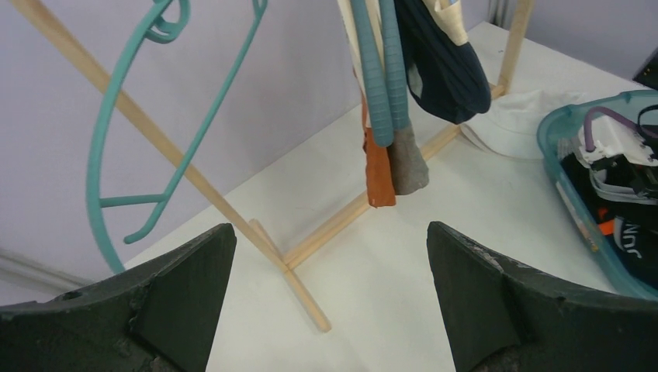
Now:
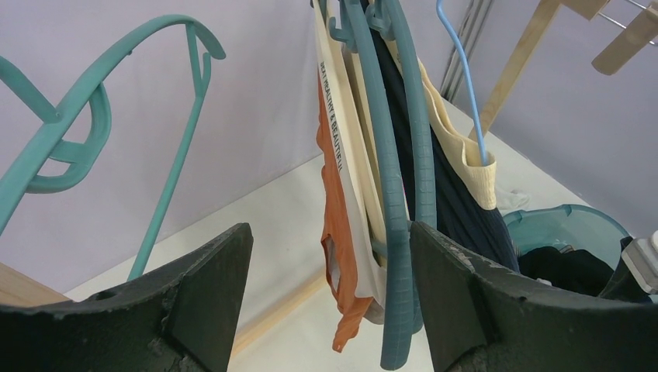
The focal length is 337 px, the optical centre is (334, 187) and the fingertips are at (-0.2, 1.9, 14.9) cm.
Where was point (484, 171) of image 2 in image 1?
[450, 10]
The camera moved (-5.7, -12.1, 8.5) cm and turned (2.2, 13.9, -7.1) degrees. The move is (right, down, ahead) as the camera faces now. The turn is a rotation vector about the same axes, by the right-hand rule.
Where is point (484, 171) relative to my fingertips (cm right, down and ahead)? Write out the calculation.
Match in image 1: (450, 10)
Lens distortion: small
Without the rotation = (450, 10) rotated by (-2.2, -13.9, 7.1) degrees = (381, 45)
Parallax in y = 45 - 171 = -126 px
Pixels from centre = 45 - 187 = -142 px
Depth = (focal length * move down - pixels from centre * move ahead) / parallax = (337 * (-12.1) - (-142) * 8.5) / (-126) = (-4077.7 - (-1207)) / (-126) = -2870.7 / (-126) = 22.8 cm
Right of the camera = (x - centre x) * depth / focal length = (484 - 334) * 22.8 / 337 = 10.1 cm
Down from the camera = (y - centre y) * depth / focal length = (171 - 187) * 22.8 / 337 = -1.1 cm
From the fingertips = (right, down, depth) - fingertips = (10.1, -1.1, 22.8) - (-0.2, 1.9, 14.9) = (10.3, -3.0, 7.9) cm
Between the fingers? no
